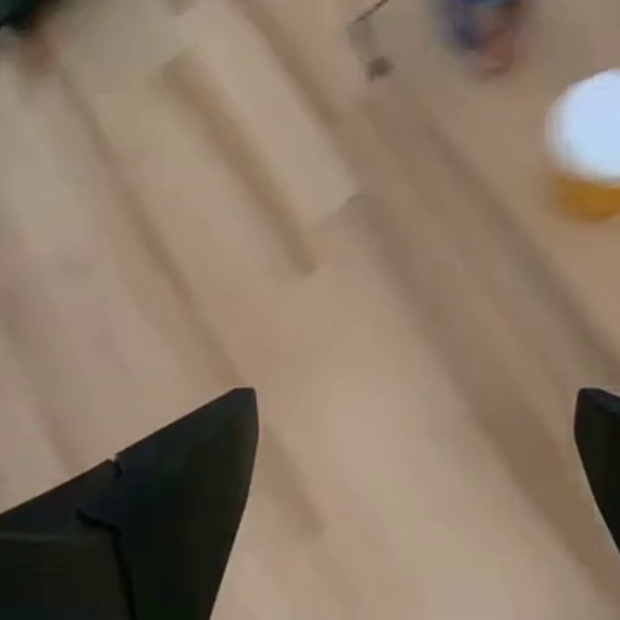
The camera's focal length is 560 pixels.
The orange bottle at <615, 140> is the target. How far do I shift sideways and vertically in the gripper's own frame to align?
8.6 centimeters right, 4.3 centimeters up.
